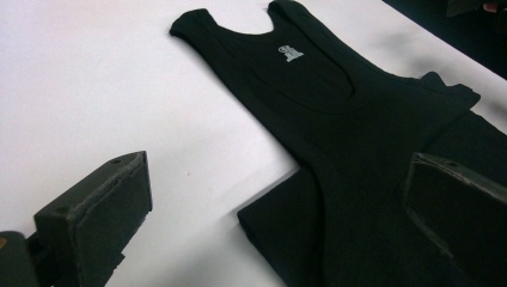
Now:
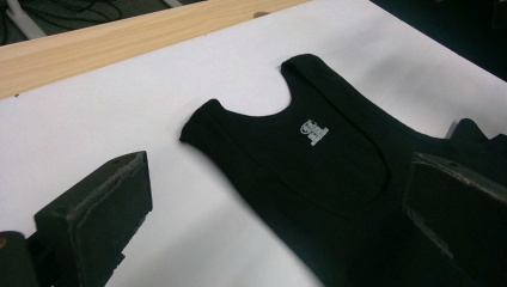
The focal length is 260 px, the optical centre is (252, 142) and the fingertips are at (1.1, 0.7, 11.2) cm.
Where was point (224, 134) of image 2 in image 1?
[210, 34]
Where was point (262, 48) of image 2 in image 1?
out of view
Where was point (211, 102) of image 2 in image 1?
[200, 11]
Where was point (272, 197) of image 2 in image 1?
[246, 83]
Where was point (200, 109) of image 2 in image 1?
[190, 13]
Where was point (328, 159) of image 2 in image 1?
[300, 72]
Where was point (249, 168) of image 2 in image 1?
[228, 60]
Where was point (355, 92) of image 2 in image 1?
[332, 35]
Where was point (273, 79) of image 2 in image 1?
[259, 14]
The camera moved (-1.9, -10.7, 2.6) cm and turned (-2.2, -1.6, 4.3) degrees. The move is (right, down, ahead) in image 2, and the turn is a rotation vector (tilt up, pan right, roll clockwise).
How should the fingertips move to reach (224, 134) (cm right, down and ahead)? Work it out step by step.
Same point in image 1: (210, 34)
Lens distortion: small
Corrected for the turn = (210, 34) rotated by (2.2, 1.6, -4.3) degrees = (208, 26)
Disparity in y = 26 - 134 = -108 px
Pixels from centre = 26 - 142 = -116 px
Depth = (focal length * move down - pixels from centre * move ahead) / disparity = (260 * (-10.7) - (-116) * 2.6) / (-108) = (-2782 - (-301.6)) / (-108) = -2480.4 / (-108) = 23.0 cm
Right of the camera = (x - centre x) * depth / focal length = (224 - 252) * 23.0 / 260 = -2.5 cm
Down from the camera = (y - centre y) * depth / focal length = (134 - 142) * 23.0 / 260 = -0.7 cm
Offset = (right, down, depth) - fingertips = (-2.5, -0.7, 23.0) - (1.1, 0.7, 11.2) = (-3.6, -1.4, 11.8) cm
Between the fingers? no
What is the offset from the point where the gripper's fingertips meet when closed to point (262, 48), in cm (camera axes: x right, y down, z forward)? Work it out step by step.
Same point in image 1: out of view, so can't triangulate
Depth ~ 33.5 cm
Right of the camera = (x - centre x) * depth / focal length = (262 - 252) * 33.5 / 260 = 1.3 cm
Down from the camera = (y - centre y) * depth / focal length = (48 - 142) * 33.5 / 260 = -12.1 cm
Offset = (right, down, depth) - fingertips = (1.3, -12.1, 33.5) - (1.1, 0.7, 11.2) = (0.2, -12.8, 22.3) cm
Between the fingers? no
